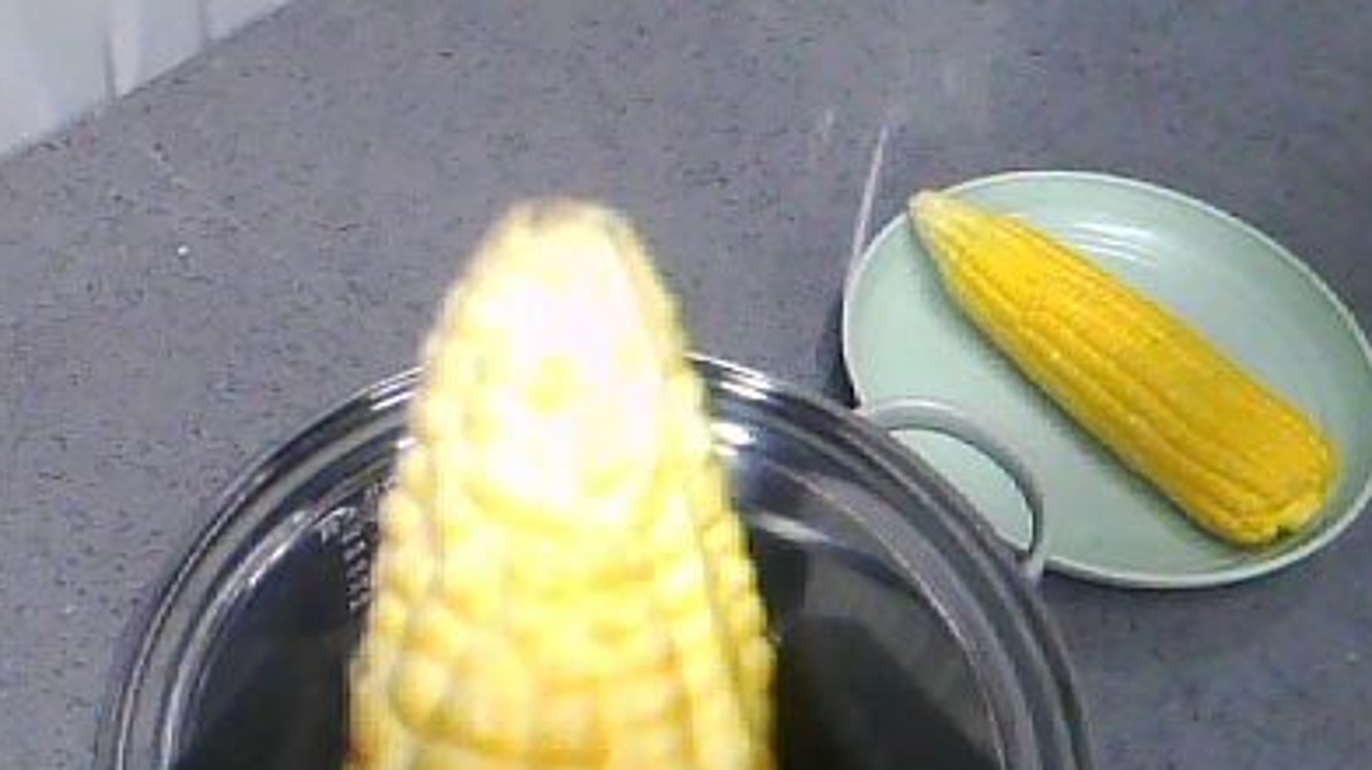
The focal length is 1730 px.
- With columns numbered from the left edge, is the column shift that would bring the corn to the centre negative or positive?
(a) positive
(b) negative
- b
- For a person standing where the camera is and facing the same way, which hand, right or left, is nearer to the corn?
(a) right
(b) left
- a
